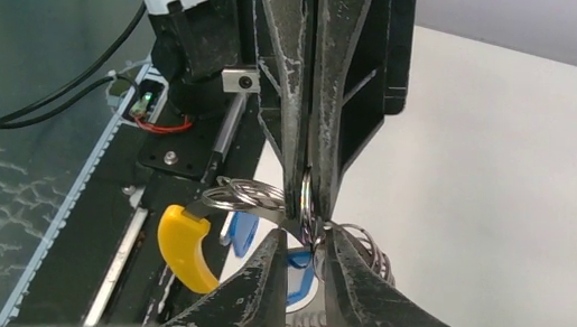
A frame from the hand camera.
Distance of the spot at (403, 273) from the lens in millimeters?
approximately 472 mm
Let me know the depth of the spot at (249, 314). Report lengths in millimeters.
approximately 83 mm
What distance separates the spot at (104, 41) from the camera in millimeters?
approximately 606 mm
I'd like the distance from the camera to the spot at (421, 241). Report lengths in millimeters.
approximately 495 mm
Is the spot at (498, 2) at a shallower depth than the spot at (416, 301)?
no
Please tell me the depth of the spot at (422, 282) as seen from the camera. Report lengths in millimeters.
approximately 468 mm
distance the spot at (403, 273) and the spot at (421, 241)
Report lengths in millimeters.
approximately 44 mm
